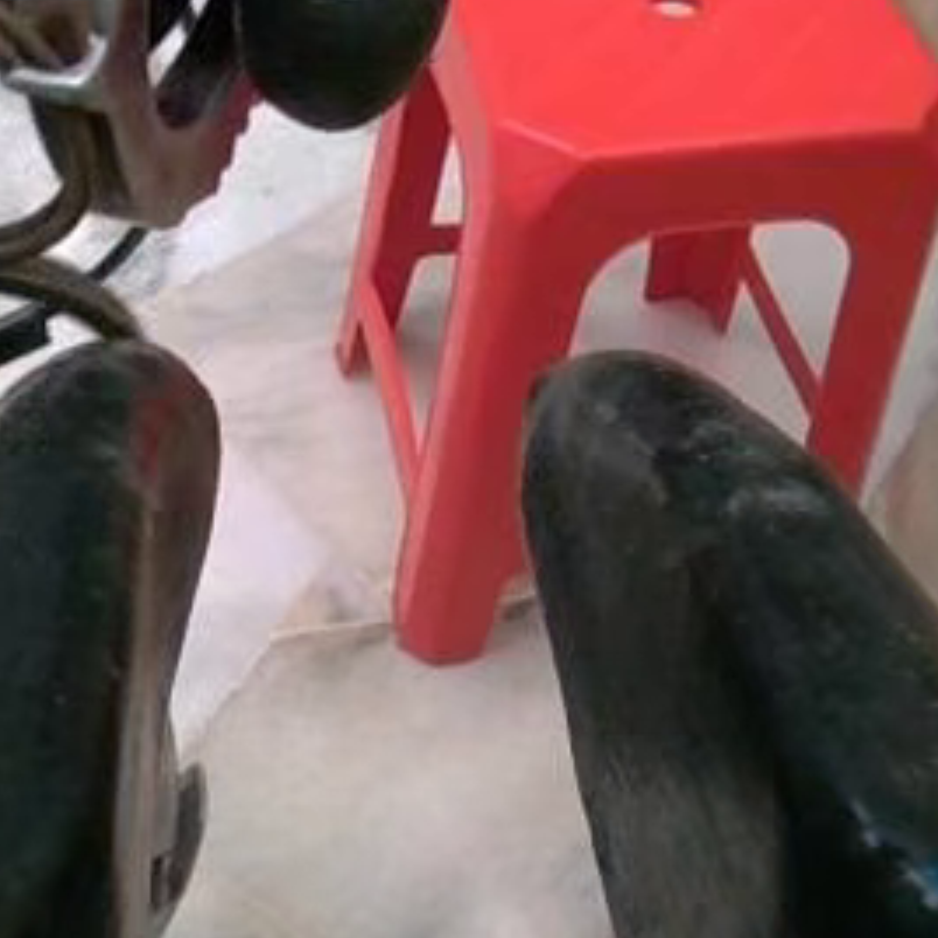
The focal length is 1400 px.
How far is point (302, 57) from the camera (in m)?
0.101
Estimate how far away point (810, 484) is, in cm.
7.4
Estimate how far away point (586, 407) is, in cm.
9.0
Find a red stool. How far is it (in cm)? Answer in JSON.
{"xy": [712, 85], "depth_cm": 73.1}
